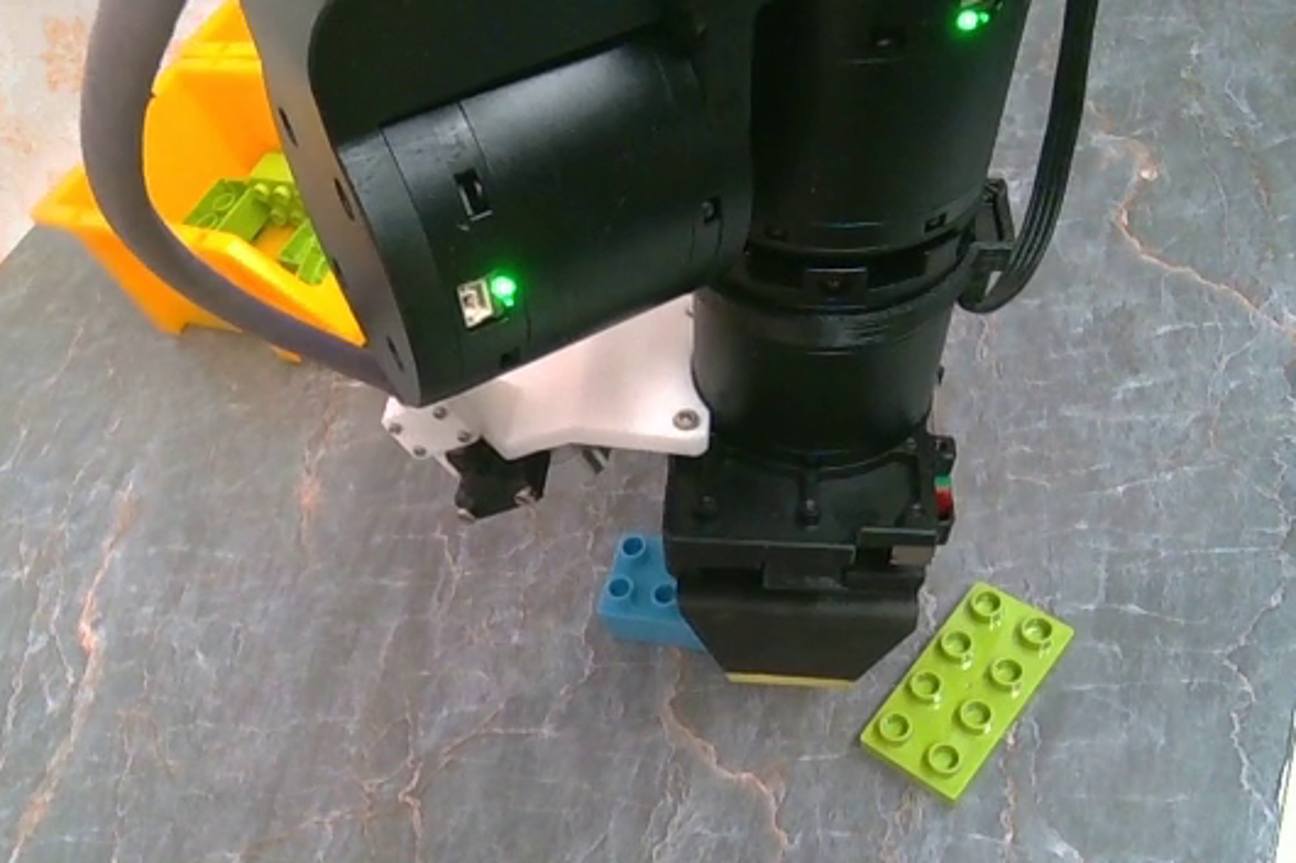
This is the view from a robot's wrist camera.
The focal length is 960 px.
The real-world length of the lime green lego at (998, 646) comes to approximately 6.3 centimeters.
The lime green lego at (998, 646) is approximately 3.2 centimeters in width.
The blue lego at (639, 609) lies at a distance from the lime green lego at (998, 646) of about 10.8 centimeters.
